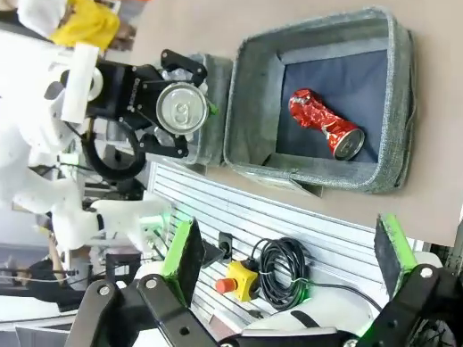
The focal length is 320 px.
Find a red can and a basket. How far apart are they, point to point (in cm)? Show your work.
Red can: at (324, 122), depth: about 44.6 cm
Basket: at (397, 97), depth: about 35.3 cm
Gap in the image plane: about 7.7 cm
Depth gap = 44.6 - 35.3 = 9.3 cm
Distance = sqrt(gap in the image plane^2 + depth gap^2) = sqrt(7.7^2 + 9.3^2) = 12.1 cm
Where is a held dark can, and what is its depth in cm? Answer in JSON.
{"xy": [182, 108], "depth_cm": 34.3}
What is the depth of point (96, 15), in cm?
215.1
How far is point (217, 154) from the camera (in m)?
0.63
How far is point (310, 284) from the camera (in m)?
0.61
